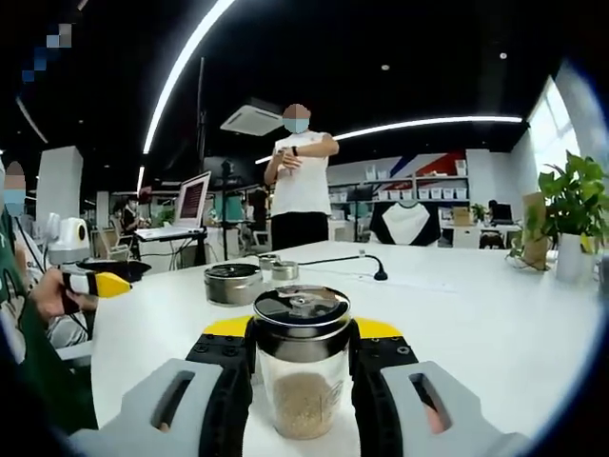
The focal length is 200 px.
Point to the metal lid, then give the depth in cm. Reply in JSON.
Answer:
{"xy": [300, 313], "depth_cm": 9.4}

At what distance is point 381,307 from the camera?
334 mm

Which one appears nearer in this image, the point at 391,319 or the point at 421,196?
the point at 391,319

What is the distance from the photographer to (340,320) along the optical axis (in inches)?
3.47

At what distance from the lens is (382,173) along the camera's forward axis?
4925 millimetres

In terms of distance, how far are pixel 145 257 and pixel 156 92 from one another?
7.800 ft

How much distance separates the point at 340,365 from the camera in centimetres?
9.1

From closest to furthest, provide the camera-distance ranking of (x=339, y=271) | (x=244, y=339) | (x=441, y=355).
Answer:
(x=244, y=339)
(x=441, y=355)
(x=339, y=271)

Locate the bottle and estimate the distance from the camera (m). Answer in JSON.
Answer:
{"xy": [303, 367], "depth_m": 0.081}

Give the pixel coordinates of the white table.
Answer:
(495,314)

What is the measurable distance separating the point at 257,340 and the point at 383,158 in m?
5.625

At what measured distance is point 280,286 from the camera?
313mm

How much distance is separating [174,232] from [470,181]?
5.101 metres

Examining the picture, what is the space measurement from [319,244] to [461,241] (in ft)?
7.140

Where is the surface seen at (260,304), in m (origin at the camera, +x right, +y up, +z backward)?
(-0.023, -0.042, -0.103)

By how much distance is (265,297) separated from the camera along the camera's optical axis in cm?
11.2

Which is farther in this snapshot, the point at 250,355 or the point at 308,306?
the point at 308,306

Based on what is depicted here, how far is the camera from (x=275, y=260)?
0.378m

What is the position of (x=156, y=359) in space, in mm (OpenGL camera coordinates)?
(-183, -164, -159)

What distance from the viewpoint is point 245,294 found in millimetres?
155
